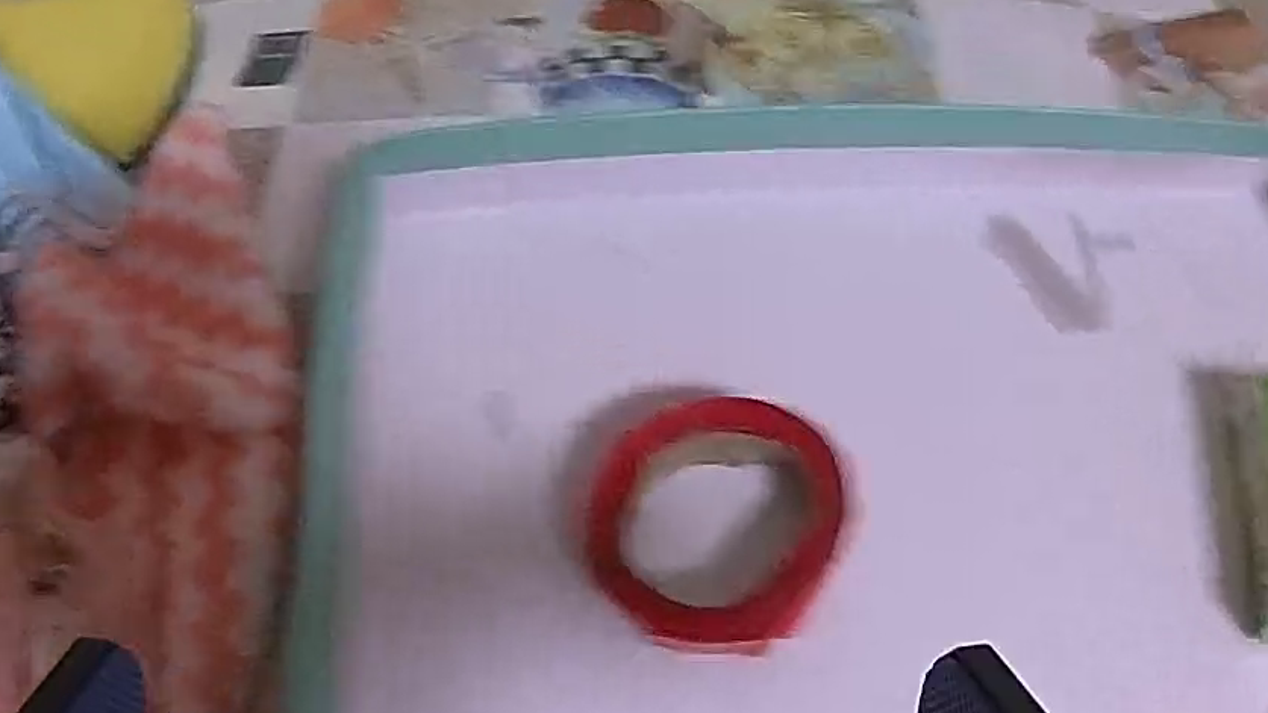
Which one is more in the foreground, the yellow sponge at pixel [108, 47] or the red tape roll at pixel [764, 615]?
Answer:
The red tape roll.
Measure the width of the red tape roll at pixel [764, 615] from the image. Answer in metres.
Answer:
It measures about 0.052 m.
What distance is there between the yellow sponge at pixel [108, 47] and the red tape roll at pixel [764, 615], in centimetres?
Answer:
24.8 cm or so.
